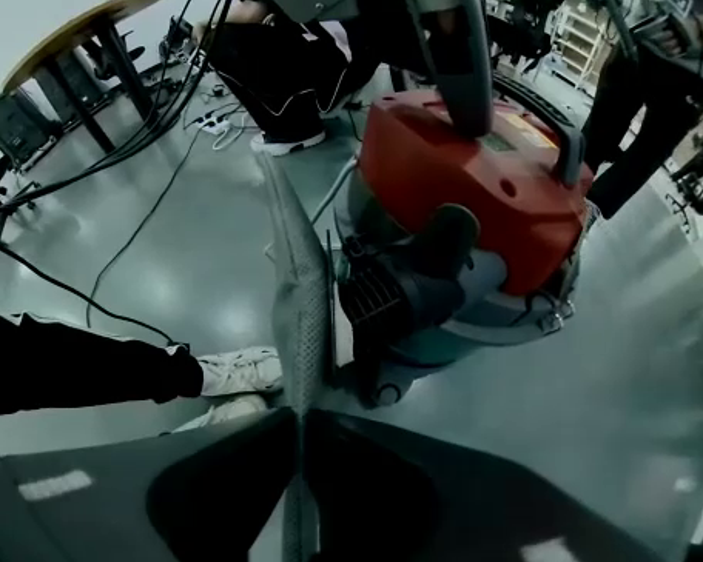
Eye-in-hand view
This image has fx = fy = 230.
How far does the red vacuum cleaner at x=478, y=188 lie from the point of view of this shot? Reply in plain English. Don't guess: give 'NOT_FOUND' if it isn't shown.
The red vacuum cleaner at x=478, y=188 sits 127 mm from the camera.
